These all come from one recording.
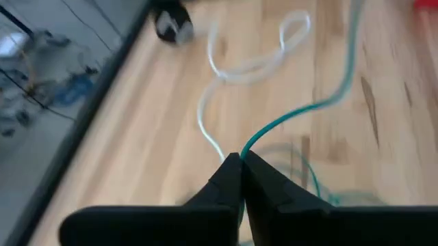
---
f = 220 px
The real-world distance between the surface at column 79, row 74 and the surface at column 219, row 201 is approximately 2.19 m.
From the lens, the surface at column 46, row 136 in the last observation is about 1.60 m away.
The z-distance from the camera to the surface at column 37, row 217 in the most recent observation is 0.32 m.
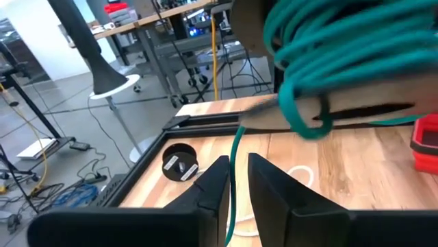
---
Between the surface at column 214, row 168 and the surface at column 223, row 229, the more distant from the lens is the surface at column 214, row 168.
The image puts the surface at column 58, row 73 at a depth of 4.77 m.
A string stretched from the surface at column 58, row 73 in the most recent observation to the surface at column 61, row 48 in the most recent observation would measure 0.56 m.
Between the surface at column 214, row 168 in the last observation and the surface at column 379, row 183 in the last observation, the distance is 0.33 m.
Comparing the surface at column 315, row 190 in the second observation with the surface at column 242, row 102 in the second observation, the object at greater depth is the surface at column 242, row 102 in the second observation.
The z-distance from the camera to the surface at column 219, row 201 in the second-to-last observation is 0.06 m.
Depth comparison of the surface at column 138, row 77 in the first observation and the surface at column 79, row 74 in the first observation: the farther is the surface at column 79, row 74 in the first observation.
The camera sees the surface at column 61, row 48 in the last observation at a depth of 4.55 m.
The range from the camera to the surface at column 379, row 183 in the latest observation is 0.31 m.
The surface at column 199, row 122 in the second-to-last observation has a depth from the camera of 0.32 m.
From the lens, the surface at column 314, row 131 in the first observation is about 0.27 m away.
